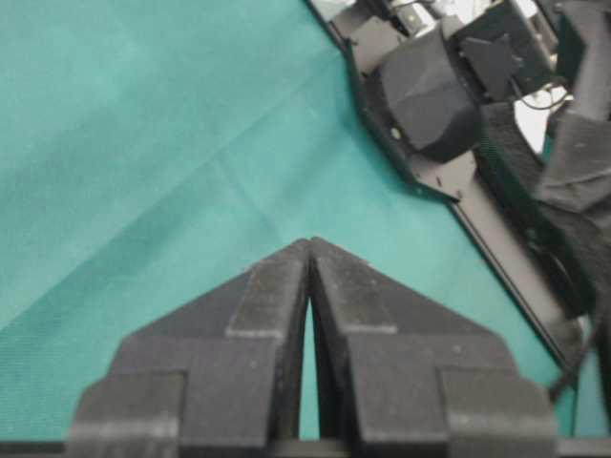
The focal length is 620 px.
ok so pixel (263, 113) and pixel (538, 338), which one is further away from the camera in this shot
pixel (538, 338)
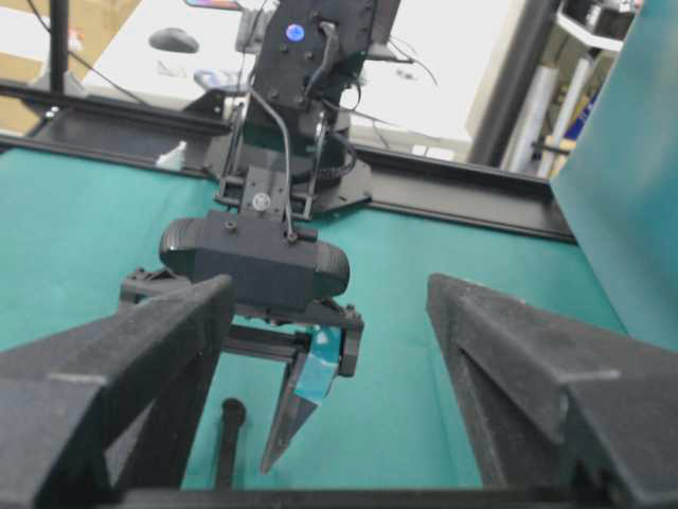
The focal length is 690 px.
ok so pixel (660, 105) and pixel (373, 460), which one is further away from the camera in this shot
pixel (660, 105)
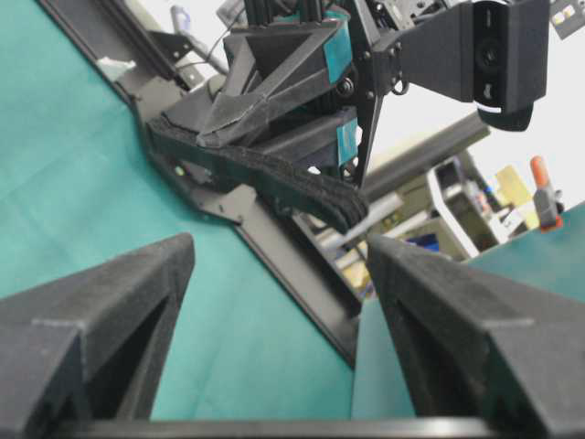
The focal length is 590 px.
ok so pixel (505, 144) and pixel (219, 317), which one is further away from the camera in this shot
pixel (505, 144)
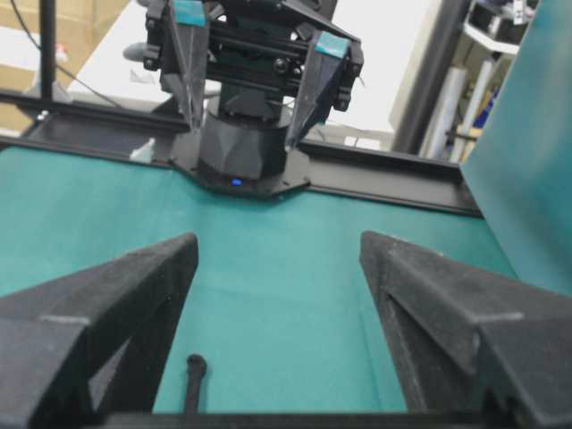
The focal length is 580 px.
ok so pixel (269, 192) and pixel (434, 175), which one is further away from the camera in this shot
pixel (434, 175)
